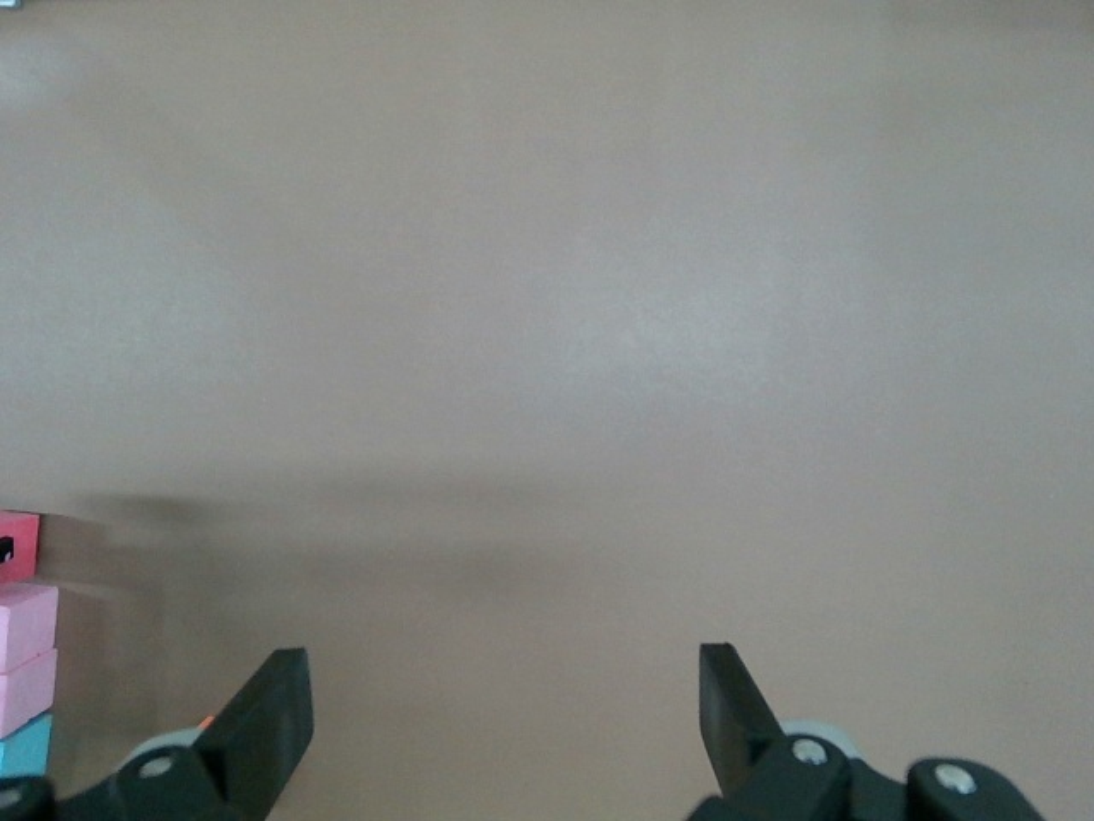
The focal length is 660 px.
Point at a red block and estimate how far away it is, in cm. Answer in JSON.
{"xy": [19, 544], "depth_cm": 63.9}
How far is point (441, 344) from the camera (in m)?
0.648
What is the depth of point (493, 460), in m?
0.651
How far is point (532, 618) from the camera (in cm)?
65.8
